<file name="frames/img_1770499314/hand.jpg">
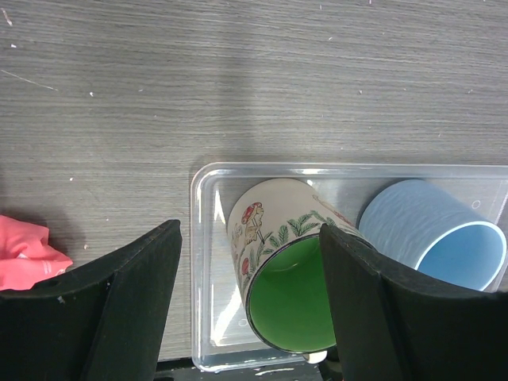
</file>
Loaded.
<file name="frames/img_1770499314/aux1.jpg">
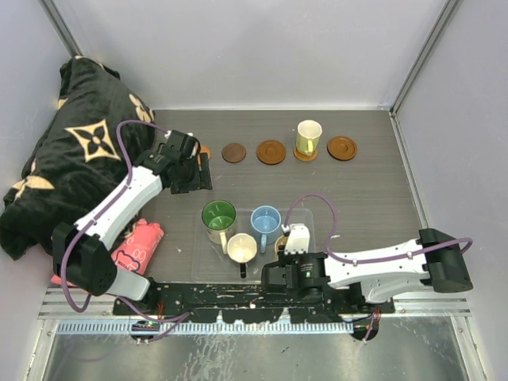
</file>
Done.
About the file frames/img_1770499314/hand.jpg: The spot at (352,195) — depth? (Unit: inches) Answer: That's 12.5 inches.
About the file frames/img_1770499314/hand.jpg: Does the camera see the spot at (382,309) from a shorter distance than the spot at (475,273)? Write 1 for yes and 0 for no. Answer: 1
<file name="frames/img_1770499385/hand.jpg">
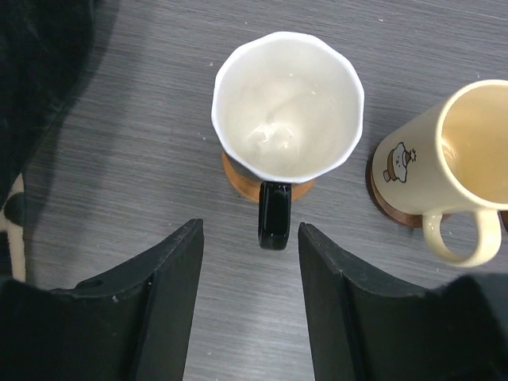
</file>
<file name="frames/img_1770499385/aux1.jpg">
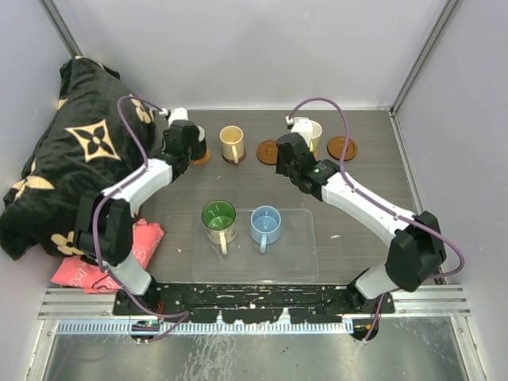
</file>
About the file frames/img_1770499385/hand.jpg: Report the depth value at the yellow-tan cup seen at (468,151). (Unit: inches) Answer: 9.8 inches.
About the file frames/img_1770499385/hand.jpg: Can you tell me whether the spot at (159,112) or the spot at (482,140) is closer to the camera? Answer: Should be the spot at (482,140).
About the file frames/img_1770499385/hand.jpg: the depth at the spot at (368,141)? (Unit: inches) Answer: I'd say 11.4 inches.
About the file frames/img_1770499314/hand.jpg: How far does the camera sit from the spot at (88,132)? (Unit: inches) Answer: Looks like 9.7 inches.
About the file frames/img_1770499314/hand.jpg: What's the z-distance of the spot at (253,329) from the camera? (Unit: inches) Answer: 8.2 inches.
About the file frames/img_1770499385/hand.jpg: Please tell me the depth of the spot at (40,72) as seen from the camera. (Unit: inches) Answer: Estimated at 9.0 inches.
